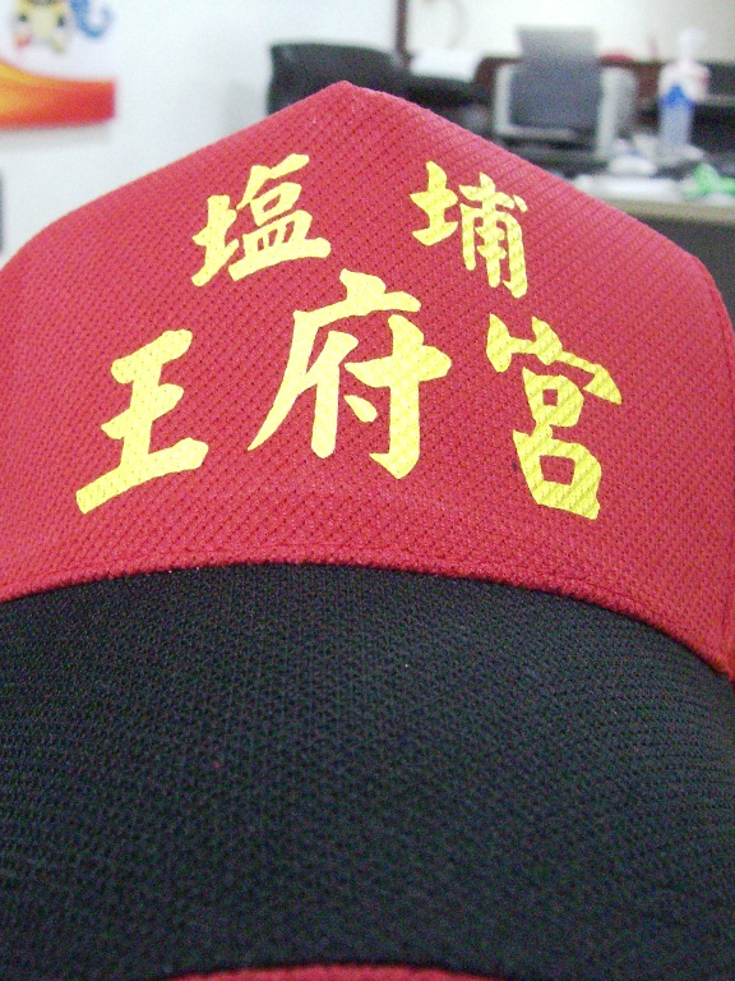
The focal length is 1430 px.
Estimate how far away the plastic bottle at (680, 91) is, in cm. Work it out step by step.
Edge pixels: (681, 30), (681, 150)
Actual size ≈ 27.8 cm
Size in the image = 150 − 30 = 120 px
Distance from the camera = focal length × actual size ÷ size in the image = 1430 × 27.8 ÷ 120 = 331.3 cm
